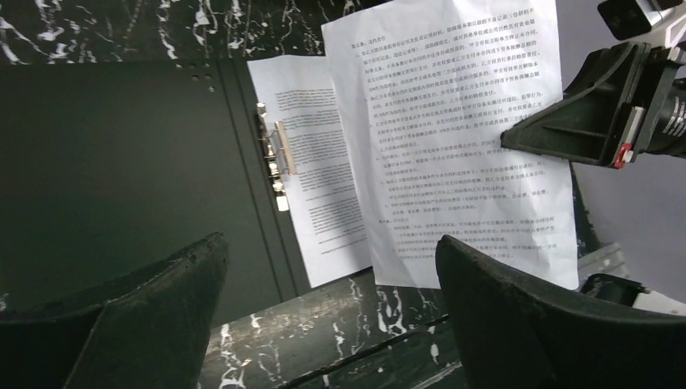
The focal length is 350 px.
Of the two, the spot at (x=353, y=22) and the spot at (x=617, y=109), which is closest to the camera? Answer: The spot at (x=617, y=109).
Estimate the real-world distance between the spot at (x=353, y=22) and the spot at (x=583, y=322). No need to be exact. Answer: 0.34 meters.
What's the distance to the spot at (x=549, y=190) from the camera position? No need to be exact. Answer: 0.31 meters.
